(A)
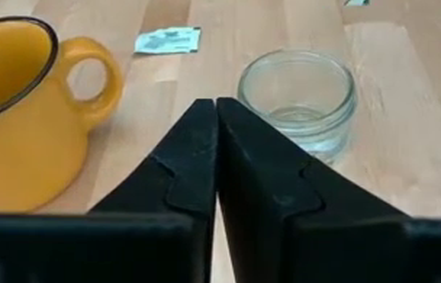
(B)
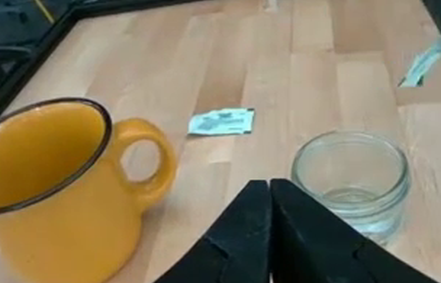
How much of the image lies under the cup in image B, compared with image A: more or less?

Less.

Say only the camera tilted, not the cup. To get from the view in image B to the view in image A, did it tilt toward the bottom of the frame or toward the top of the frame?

Toward the bottom of the frame.

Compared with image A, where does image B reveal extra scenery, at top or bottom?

Top.

